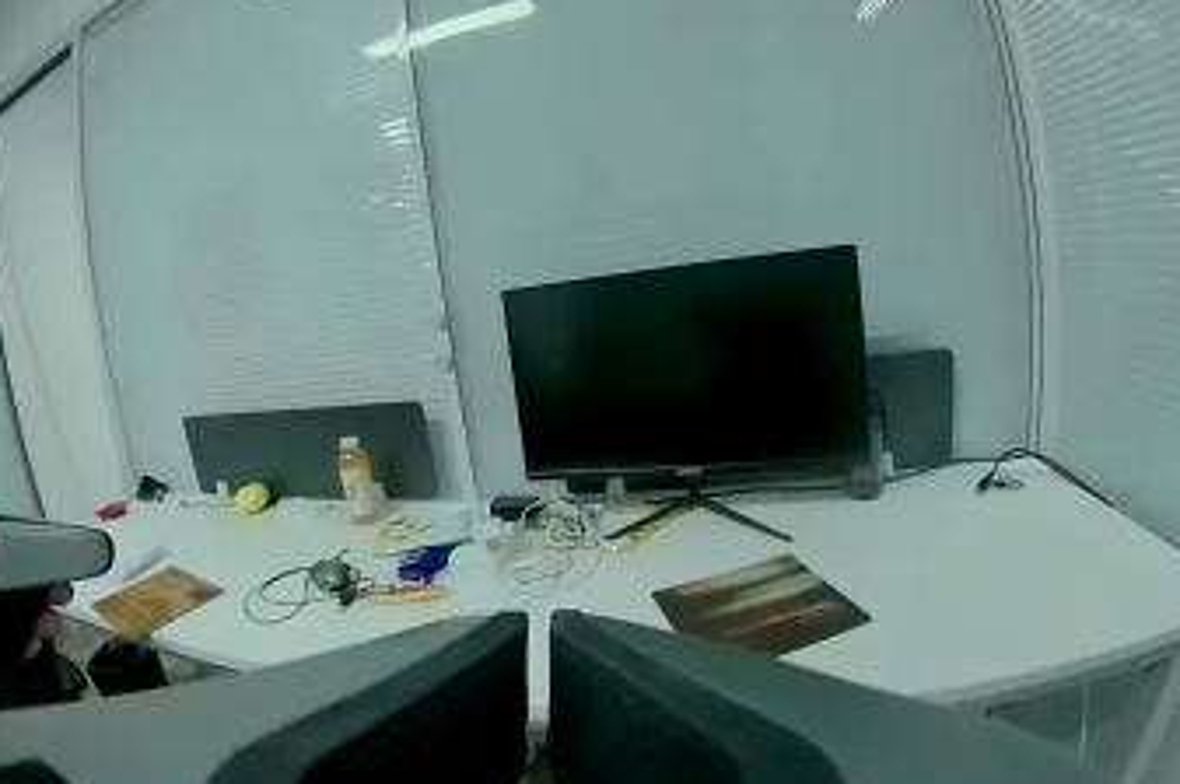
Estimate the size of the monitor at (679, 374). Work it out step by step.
True size ≈ 59.7 cm
Opposite edges: (517, 392), (861, 354)
Size in pixels = √((861 − 517)² + (392 − 354)²) = 346 px
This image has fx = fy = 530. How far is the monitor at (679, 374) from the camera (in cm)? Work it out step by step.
Distance from the camera = focal length × true size / size in pixels = 530 × 59.7 / 346 = 91.4 cm
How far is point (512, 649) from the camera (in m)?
0.100
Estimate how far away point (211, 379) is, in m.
1.330
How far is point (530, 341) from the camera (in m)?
0.949
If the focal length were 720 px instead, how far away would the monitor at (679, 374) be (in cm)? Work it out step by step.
Distance from the camera = focal length × true size / size in pixels = 720 × 59.7 / 346 = 124.2 cm
